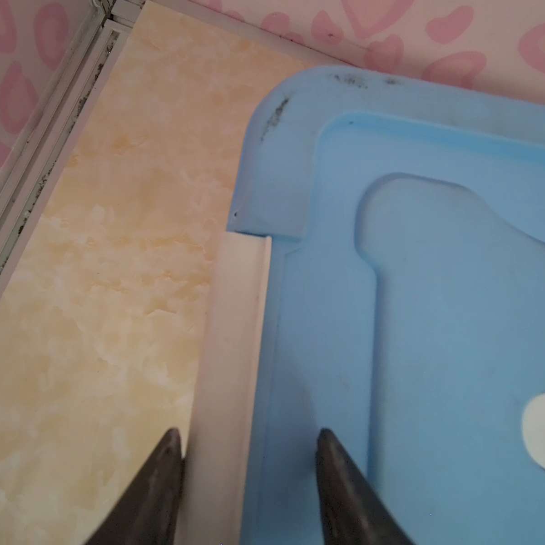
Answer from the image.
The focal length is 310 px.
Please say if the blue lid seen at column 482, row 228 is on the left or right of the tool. right
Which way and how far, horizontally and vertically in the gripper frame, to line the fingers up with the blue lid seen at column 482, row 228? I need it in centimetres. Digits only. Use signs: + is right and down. 9.0, -5.0
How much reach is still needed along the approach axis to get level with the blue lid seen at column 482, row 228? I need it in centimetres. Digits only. 4.7
